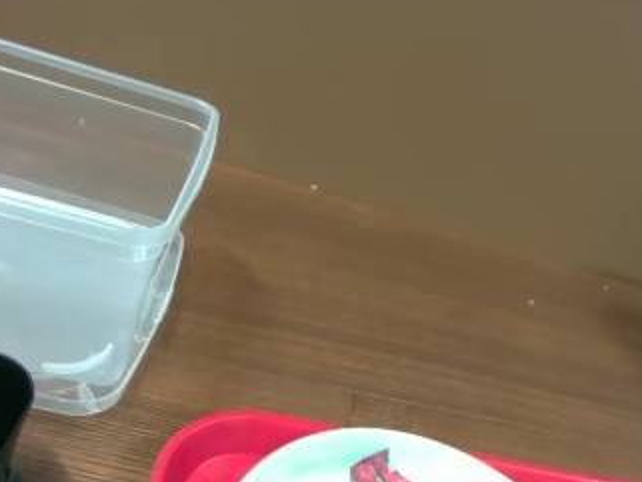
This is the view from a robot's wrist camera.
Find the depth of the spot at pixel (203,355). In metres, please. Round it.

I'd say 0.37 m.

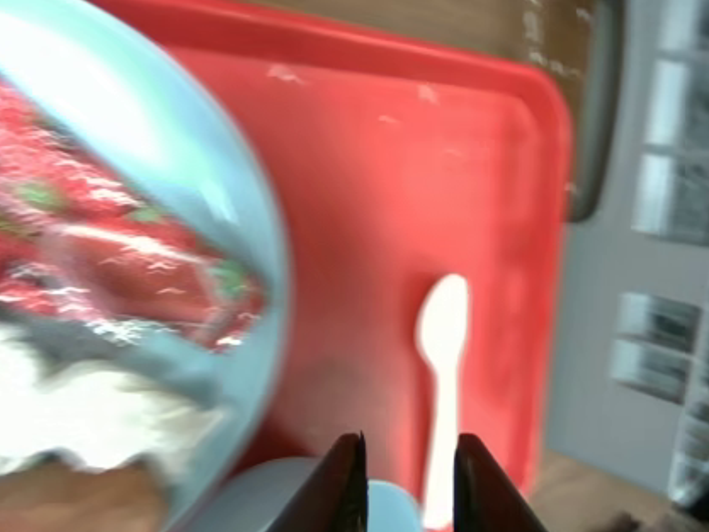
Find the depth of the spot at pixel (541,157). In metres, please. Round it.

I'd say 0.32 m.

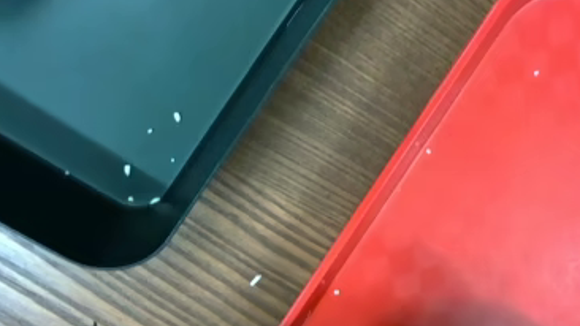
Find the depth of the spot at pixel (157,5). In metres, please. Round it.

I'd say 0.20 m.

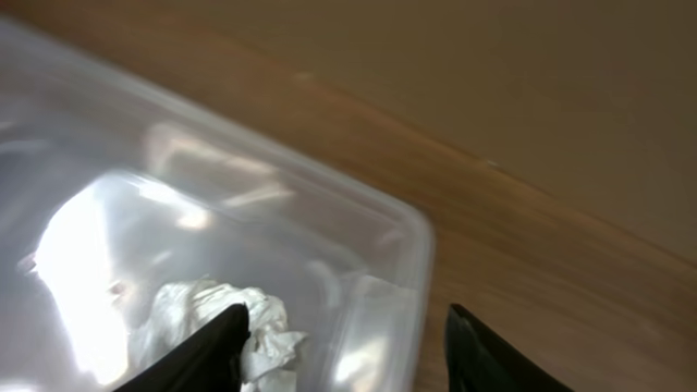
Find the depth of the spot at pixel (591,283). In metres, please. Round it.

I'd say 0.35 m.

